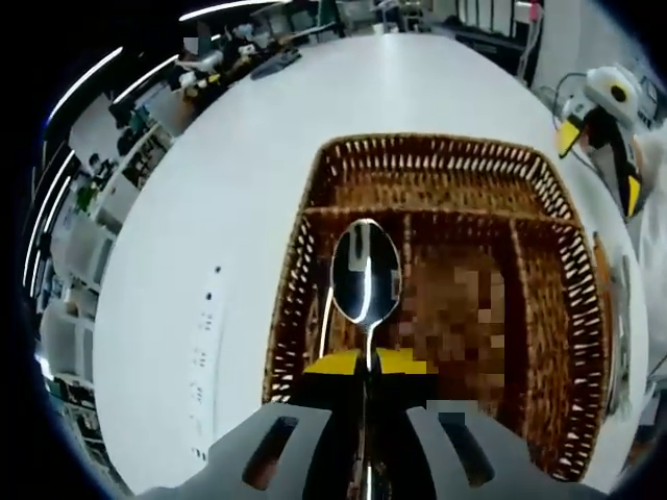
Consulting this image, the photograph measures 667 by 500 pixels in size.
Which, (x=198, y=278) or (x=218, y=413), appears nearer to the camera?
(x=218, y=413)

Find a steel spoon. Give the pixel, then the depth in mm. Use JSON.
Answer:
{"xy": [365, 278], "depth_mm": 125}

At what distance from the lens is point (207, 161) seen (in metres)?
0.331

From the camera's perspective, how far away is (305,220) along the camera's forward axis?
171mm

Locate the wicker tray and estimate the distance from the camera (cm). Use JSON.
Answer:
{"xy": [313, 223], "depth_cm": 17.5}

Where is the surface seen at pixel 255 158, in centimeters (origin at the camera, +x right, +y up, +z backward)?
(-15.4, 14.8, -28.9)

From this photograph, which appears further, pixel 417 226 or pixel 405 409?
pixel 417 226

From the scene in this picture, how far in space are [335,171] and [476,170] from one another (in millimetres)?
157

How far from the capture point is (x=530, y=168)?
17.8 cm

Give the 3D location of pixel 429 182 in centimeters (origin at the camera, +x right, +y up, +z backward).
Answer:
(7.5, 7.5, -21.0)

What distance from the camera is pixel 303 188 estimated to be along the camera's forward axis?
0.781 feet

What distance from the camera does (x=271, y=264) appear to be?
0.200 m

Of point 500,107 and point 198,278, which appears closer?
point 198,278

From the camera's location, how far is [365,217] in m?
0.161

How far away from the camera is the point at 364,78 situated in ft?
1.246

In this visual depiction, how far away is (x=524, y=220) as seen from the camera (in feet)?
0.450

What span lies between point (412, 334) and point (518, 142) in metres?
0.312

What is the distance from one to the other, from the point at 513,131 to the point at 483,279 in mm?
272

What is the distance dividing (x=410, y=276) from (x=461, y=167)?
0.139 metres
